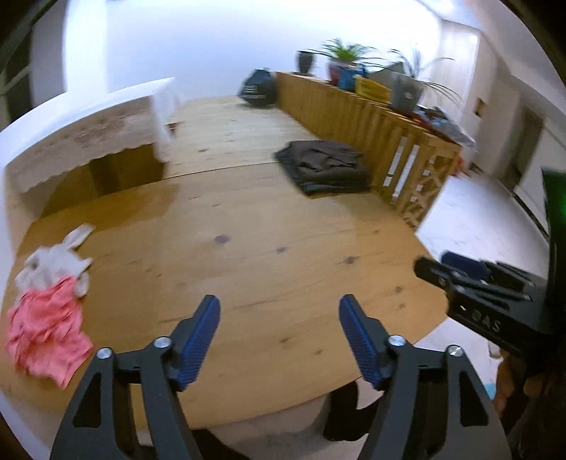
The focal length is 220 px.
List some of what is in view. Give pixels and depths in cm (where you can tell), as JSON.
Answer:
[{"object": "wooden worktop", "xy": [247, 219], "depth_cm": 56.3}, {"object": "slatted wooden divider", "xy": [371, 119], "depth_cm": 66.6}, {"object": "pale white garment", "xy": [56, 265]}, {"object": "crumpled pink garment", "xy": [45, 340]}]

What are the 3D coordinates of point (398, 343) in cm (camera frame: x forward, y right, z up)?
(7.9, 5.3, -4.6)

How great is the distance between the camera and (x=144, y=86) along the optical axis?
57.7cm

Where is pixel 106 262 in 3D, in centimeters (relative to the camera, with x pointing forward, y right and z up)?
(41.6, -42.9, -5.3)

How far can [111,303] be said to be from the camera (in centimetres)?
35.4

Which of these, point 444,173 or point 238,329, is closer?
point 238,329

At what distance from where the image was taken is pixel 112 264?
0.416m

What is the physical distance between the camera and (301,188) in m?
0.677

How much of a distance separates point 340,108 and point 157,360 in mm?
1025

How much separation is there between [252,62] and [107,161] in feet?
5.021

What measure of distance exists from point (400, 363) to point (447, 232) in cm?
182.9

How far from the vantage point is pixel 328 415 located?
1.948 ft

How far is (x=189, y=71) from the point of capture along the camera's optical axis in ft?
4.264

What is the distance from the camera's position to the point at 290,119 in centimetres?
119.6

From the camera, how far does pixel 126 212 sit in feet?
1.770

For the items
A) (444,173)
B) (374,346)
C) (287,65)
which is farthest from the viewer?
(287,65)

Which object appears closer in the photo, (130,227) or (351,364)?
(351,364)

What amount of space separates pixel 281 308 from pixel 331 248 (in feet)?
0.669
